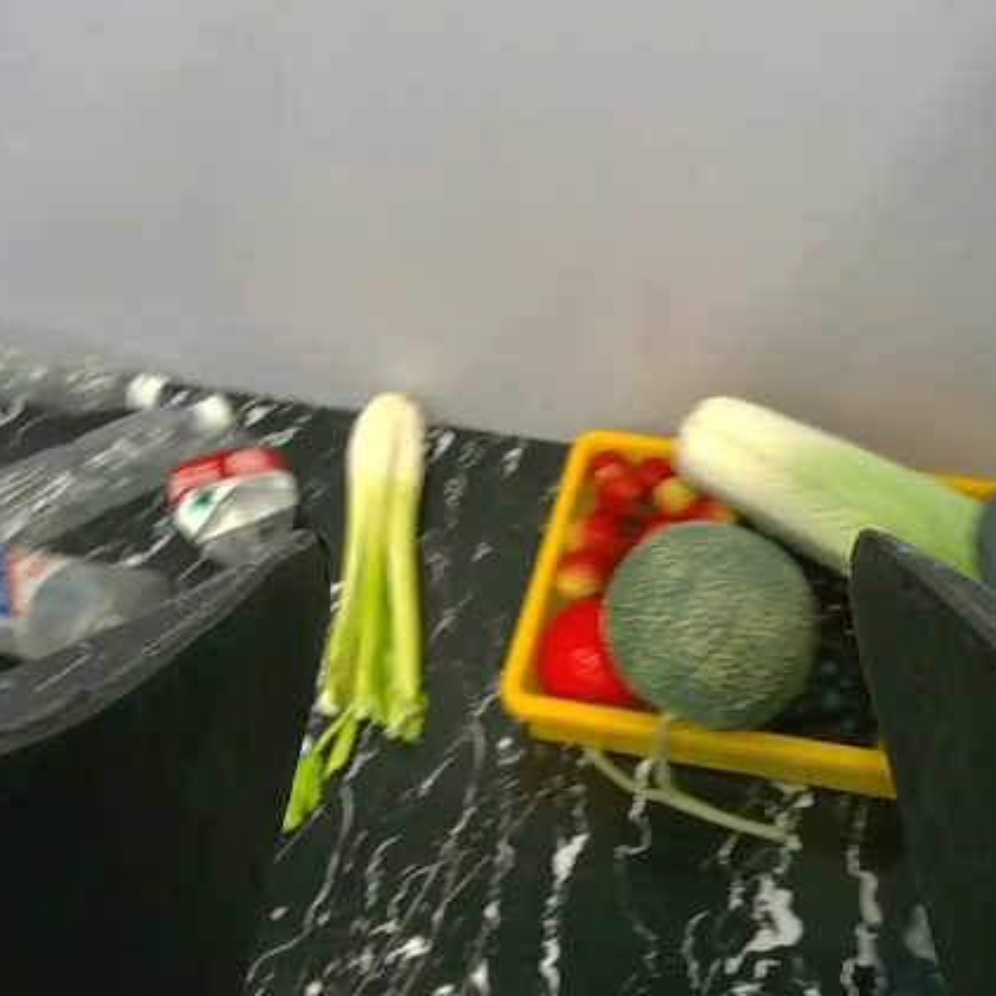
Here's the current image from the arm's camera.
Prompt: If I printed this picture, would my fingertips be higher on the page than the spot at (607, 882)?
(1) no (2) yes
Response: 2

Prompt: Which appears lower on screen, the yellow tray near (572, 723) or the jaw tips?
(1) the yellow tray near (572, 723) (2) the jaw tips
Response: 1

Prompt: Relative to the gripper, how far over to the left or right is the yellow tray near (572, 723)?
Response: 1.7 centimetres to the left

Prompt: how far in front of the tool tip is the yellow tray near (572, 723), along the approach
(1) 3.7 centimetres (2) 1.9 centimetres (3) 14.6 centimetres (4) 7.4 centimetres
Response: 3

